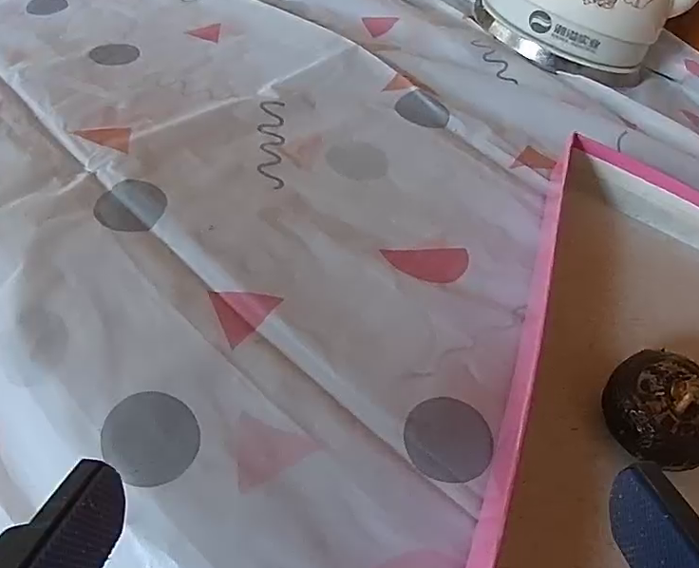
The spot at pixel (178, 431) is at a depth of 16.5 cm.
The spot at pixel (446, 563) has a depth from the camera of 15.4 cm.
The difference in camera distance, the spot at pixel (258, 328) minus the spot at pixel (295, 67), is -12.3 cm.
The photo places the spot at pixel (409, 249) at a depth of 23.8 cm.
